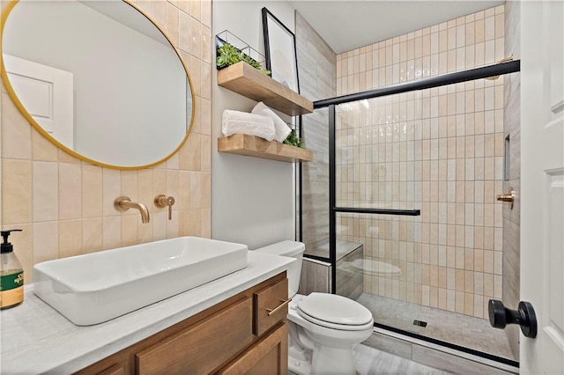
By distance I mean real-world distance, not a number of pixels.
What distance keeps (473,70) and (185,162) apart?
5.57ft

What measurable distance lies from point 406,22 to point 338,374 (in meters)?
2.86

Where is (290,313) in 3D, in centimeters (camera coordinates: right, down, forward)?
(5, 74, 162)

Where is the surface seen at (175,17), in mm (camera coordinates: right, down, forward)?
(-496, -797, 1293)

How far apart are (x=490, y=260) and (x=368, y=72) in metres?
2.10

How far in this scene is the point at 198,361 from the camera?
0.74 metres

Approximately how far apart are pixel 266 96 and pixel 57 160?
116cm

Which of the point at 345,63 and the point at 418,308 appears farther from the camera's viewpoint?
the point at 345,63

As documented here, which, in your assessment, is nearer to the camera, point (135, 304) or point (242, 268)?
point (135, 304)

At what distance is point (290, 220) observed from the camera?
2.19 meters

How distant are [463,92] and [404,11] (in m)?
0.87

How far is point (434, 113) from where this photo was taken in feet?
7.95

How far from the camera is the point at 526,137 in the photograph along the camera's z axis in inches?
24.9

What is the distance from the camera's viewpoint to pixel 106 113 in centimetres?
106

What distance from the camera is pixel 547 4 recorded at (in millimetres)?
516

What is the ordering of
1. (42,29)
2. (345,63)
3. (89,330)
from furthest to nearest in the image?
(345,63) → (42,29) → (89,330)

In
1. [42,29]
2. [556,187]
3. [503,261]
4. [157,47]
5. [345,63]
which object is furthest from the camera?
[345,63]

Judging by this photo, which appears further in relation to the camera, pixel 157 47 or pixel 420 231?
pixel 420 231

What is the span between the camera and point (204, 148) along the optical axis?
1438mm

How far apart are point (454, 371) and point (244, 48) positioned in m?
2.33

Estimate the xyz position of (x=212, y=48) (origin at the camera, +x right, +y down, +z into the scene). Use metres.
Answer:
(-0.37, -0.75, 1.50)

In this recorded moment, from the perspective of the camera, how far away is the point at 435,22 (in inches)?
100

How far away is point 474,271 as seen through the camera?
2377 millimetres
